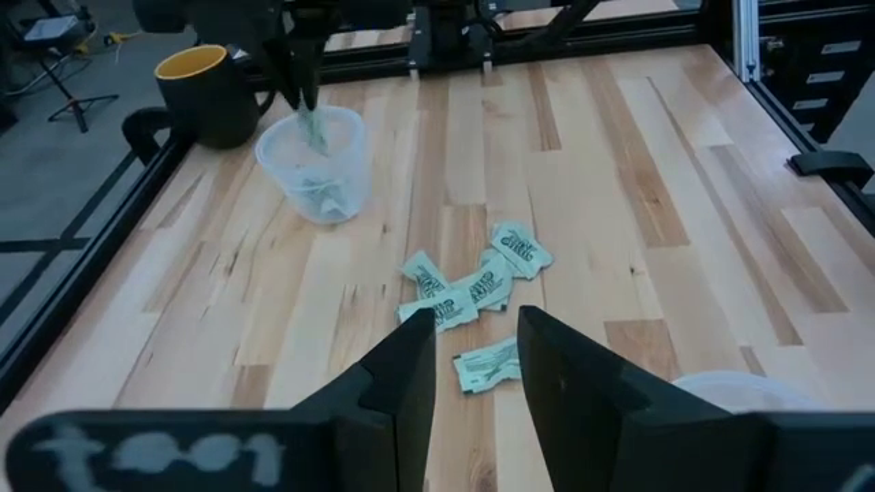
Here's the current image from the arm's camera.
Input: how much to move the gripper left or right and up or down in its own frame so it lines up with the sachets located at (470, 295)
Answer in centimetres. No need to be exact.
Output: right 1, then down 11
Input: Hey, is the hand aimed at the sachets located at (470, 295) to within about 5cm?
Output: no
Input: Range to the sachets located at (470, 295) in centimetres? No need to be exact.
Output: 38
